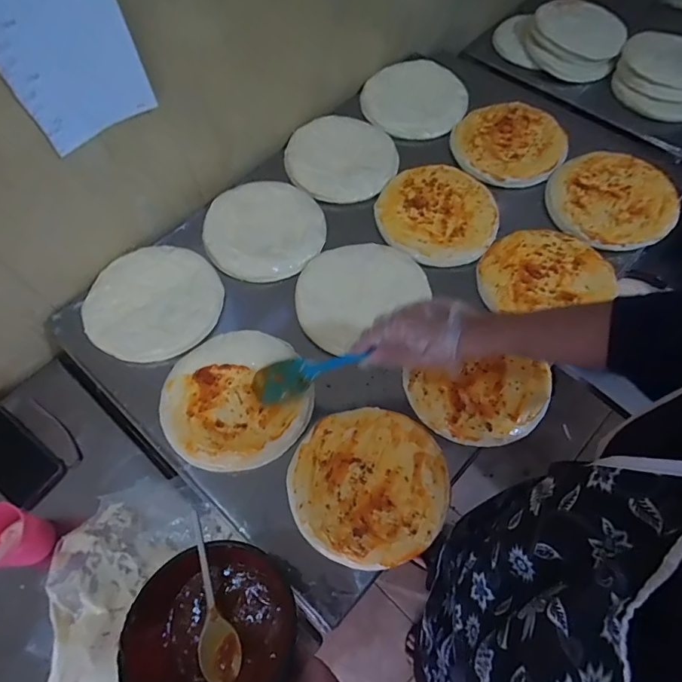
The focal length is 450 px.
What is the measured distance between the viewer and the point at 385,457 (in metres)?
0.559

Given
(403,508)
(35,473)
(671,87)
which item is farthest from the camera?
(671,87)

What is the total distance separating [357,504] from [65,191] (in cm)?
56.4

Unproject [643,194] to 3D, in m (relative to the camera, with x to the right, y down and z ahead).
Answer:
(0.500, -0.241, 0.752)

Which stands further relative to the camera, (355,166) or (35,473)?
(355,166)

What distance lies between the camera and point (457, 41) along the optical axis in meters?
1.251

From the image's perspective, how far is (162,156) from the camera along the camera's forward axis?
2.290 ft

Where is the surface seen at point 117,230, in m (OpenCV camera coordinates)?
(-0.346, -0.168, 0.705)

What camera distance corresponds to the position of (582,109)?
3.284 feet

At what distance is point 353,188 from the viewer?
79.3 centimetres

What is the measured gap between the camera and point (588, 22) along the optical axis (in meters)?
1.057

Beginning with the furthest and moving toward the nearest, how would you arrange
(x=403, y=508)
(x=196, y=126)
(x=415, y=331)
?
(x=196, y=126), (x=403, y=508), (x=415, y=331)

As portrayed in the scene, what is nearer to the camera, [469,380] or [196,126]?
[469,380]

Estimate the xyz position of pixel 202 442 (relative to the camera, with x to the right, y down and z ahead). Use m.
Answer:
(-0.176, 0.131, 0.562)

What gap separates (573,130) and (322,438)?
772mm

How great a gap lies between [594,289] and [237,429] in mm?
561

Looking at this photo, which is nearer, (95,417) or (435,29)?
(95,417)

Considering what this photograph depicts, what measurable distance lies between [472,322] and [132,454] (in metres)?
0.545

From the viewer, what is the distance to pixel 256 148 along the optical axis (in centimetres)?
84.7

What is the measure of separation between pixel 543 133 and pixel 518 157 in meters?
0.074

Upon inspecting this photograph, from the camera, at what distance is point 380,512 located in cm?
52.4

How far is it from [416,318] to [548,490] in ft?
0.709

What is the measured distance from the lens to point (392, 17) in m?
1.225
